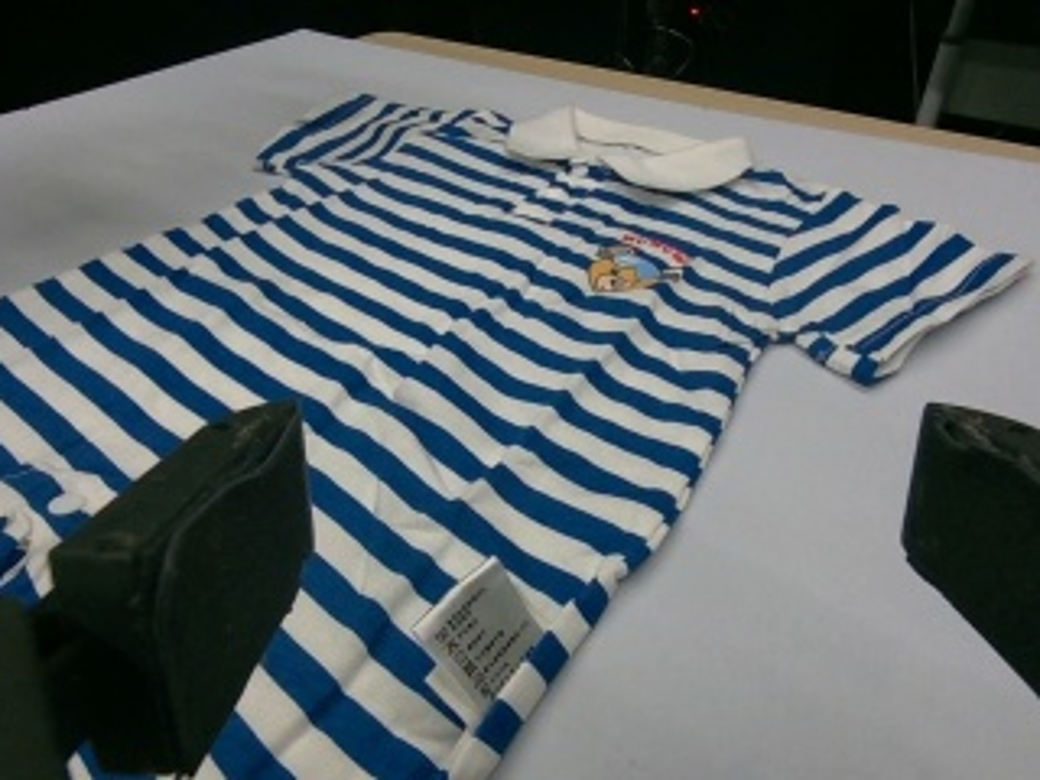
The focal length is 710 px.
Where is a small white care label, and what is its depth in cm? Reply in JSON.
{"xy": [476, 632], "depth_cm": 15.6}
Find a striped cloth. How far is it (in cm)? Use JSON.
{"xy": [515, 313], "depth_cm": 27.7}
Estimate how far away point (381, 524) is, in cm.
20.0
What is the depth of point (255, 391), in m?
0.25
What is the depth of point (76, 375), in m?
0.26
